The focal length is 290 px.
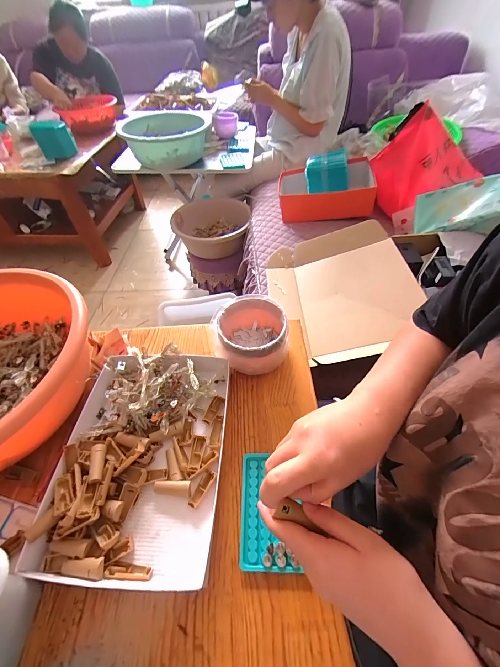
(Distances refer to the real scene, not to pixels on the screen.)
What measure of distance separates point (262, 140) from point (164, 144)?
56.6 centimetres

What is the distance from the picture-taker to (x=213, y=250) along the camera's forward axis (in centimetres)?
113.7

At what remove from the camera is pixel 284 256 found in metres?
0.823

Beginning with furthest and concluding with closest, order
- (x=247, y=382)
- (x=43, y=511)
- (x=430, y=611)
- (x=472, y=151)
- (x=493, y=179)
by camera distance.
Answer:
(x=472, y=151)
(x=493, y=179)
(x=247, y=382)
(x=43, y=511)
(x=430, y=611)

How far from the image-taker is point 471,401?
21.4 cm

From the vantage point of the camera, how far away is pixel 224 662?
29.3 centimetres

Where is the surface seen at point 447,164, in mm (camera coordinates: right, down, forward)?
(619, -530, 893)

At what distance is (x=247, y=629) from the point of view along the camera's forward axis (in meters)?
0.306

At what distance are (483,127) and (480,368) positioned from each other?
1552mm

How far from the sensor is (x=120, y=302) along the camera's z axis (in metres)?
1.474

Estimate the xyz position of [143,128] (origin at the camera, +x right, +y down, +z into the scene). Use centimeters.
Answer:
(-46.2, -88.9, 123.6)

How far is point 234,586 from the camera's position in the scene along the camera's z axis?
33.0cm

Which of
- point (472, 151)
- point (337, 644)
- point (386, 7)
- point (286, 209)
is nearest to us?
point (337, 644)

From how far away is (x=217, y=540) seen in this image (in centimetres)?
35.1

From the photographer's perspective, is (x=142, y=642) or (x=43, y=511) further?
(x=43, y=511)

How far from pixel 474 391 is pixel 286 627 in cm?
31.4

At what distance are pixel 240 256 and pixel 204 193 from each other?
740 mm

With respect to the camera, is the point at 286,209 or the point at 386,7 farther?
the point at 386,7

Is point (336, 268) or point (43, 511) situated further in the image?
point (336, 268)

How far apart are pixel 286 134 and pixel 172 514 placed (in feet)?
4.620

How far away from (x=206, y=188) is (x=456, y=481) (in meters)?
1.769

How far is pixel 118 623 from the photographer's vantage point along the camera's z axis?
0.315m

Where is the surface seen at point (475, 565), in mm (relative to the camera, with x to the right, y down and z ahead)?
(153, 158, 194)
